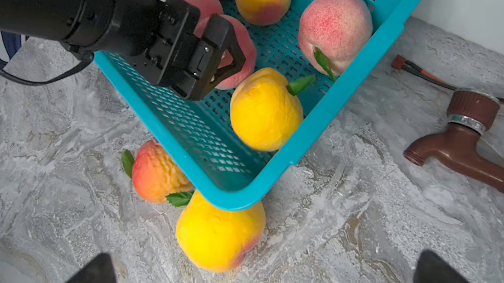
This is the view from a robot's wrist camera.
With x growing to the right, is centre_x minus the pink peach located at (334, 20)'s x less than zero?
Yes.
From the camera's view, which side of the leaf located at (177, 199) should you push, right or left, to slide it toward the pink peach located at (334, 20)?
Left.
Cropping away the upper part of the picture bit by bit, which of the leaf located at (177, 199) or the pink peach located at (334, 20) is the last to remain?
The leaf.
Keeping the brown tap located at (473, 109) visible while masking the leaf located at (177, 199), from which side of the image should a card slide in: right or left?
Left.
